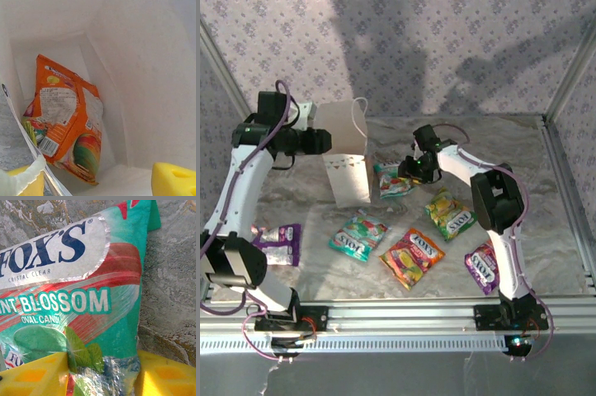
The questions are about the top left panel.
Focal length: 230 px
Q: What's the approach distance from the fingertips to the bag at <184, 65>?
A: It's 0.127 meters.
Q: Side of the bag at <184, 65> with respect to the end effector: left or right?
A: It's right for the bag at <184, 65>.
